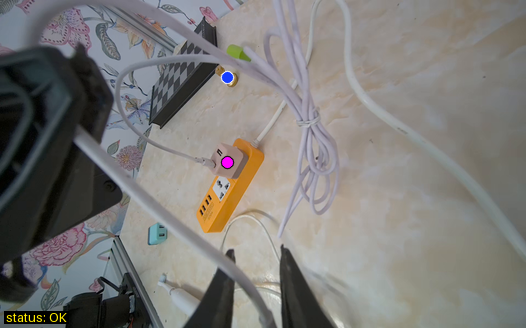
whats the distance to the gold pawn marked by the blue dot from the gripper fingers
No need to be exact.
363 millimetres.
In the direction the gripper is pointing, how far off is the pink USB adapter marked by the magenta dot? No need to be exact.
166 millimetres.
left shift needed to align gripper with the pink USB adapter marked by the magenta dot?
Yes.
